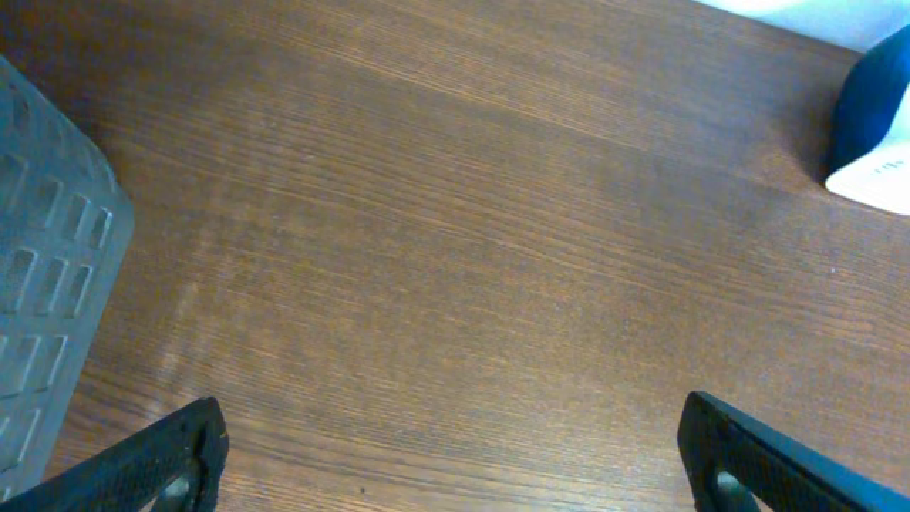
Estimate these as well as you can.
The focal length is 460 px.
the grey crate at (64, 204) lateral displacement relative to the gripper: Left: 7.2 inches.
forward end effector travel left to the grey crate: 5.1 inches.
